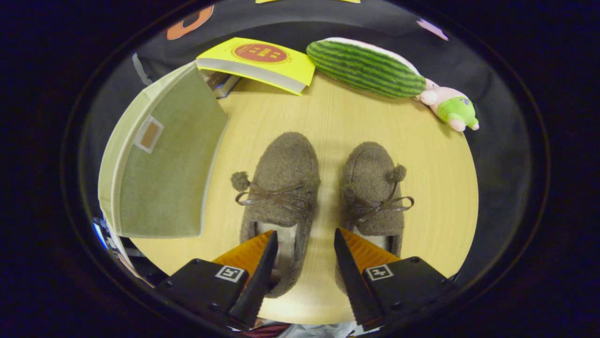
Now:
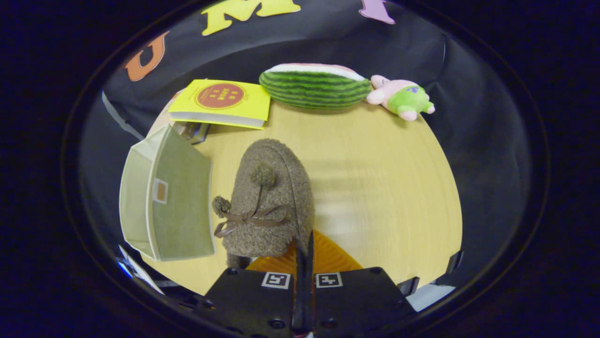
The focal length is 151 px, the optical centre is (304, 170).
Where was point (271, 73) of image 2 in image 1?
[326, 42]
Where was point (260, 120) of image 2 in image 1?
[301, 84]
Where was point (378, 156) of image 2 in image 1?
[422, 157]
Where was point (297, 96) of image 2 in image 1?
[351, 69]
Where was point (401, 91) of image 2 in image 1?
[454, 99]
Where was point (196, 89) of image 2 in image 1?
[234, 44]
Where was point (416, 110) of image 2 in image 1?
[464, 121]
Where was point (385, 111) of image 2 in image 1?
[432, 114]
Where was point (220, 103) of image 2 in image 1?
[259, 58]
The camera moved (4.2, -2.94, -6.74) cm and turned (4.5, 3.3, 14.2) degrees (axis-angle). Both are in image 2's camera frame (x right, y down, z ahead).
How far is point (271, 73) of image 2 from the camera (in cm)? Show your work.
Match in image 1: (326, 42)
Lens distortion: too large to triangulate
Depth: about 29.1 cm
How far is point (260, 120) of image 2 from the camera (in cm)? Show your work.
Match in image 1: (301, 84)
Lens distortion: too large to triangulate
Depth: about 34.7 cm
